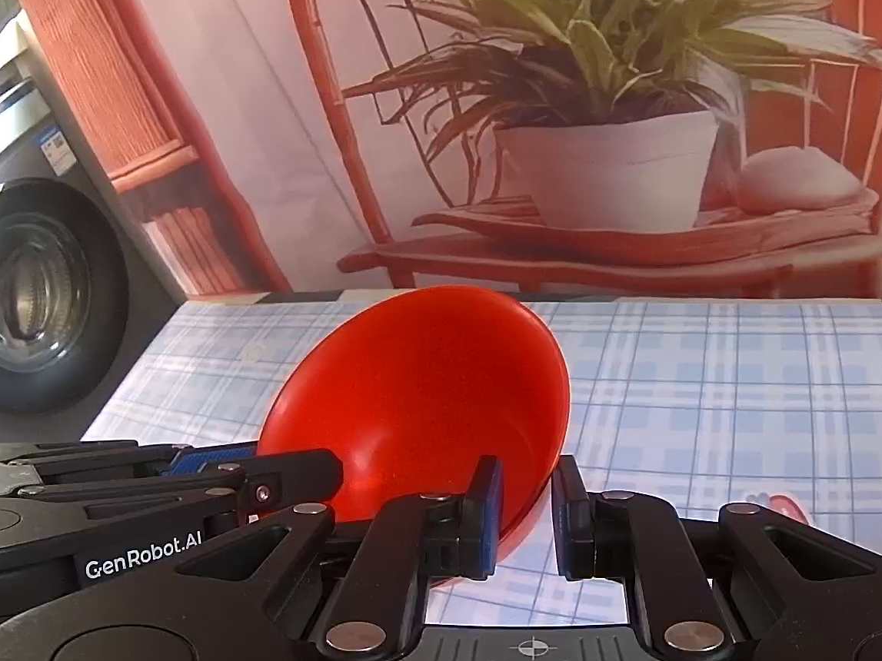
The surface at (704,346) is 0 inches above the work surface.
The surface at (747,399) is 0 inches above the work surface.
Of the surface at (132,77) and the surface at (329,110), the surface at (132,77) is higher.
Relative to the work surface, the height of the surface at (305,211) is 1 inch.
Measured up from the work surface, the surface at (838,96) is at 3 inches.
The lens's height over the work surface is 8 inches.
